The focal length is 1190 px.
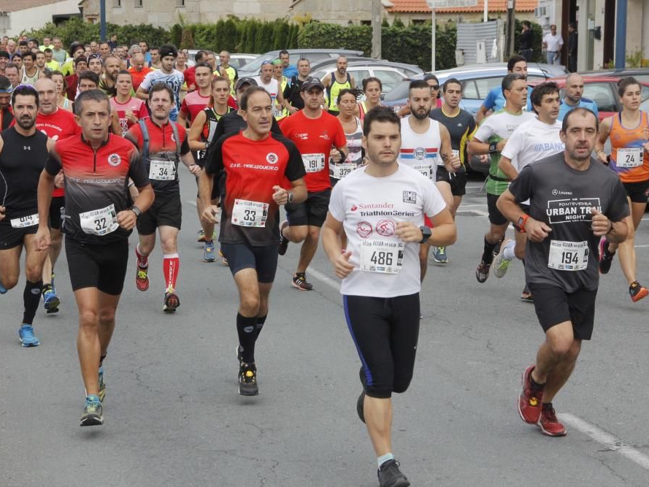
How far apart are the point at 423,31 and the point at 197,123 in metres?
37.2

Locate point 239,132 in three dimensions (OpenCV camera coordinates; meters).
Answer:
(-0.54, -0.71, 7.67)

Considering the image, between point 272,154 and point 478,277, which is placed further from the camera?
point 478,277

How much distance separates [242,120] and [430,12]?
5104 cm

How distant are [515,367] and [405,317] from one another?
8.03ft

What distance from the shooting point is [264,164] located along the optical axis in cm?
755

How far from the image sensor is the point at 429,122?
33.4 ft

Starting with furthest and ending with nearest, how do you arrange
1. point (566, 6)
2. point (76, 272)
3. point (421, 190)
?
point (566, 6) → point (76, 272) → point (421, 190)

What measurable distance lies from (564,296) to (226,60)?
18747 mm

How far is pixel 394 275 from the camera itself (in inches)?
225

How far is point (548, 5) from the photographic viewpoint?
1604 inches

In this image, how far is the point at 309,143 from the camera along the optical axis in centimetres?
1056

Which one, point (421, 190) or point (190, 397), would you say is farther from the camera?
point (190, 397)

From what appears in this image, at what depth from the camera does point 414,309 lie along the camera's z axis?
228 inches

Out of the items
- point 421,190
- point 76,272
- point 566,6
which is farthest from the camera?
point 566,6

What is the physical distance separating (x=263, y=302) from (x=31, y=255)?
85.8 inches

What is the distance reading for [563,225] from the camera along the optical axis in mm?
6364

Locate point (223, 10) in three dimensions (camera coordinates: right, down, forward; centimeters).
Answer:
(-619, -1430, 7339)

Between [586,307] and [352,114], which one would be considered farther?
[352,114]

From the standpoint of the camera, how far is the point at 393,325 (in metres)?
5.80

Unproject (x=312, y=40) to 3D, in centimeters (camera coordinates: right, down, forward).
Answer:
(-51, -838, 4931)

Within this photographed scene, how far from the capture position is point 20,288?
36.4ft

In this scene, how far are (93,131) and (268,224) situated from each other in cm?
126
